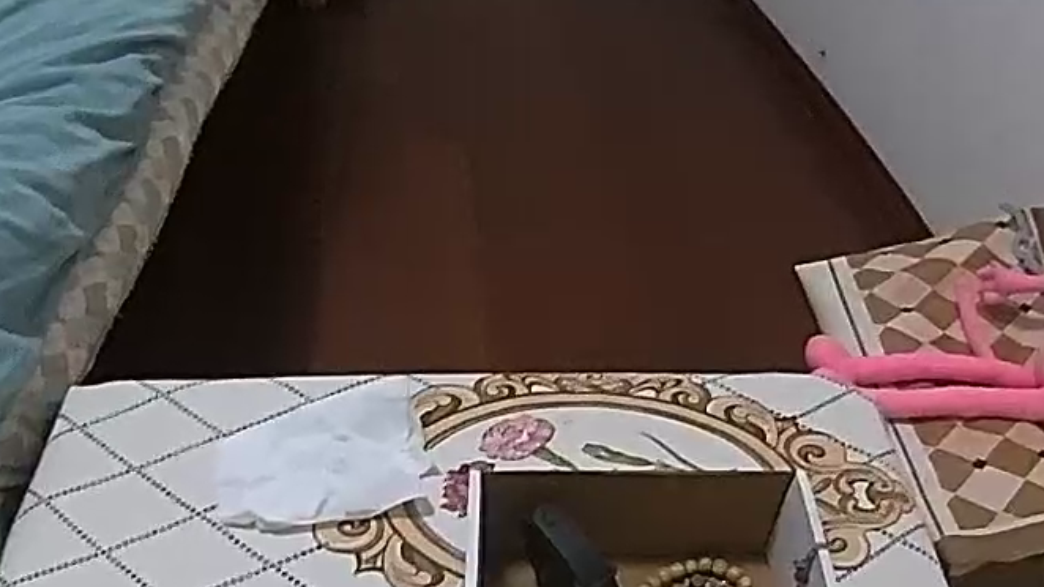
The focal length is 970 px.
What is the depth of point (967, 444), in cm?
90.1
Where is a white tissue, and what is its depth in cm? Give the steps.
Position in the image: (339, 458)
Opposite edges: (215, 494), (419, 437)
Size in pixels = √((419 - 215)² + (494 - 437)²) = 212 px
Real size ≈ 13.0 cm
Depth = focal length · real size / size in pixels = 970 · 13.0 / 212 = 59.5 cm
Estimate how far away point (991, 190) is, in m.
1.222
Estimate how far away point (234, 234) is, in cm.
155.6
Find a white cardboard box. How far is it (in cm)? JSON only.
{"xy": [751, 516], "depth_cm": 51.4}
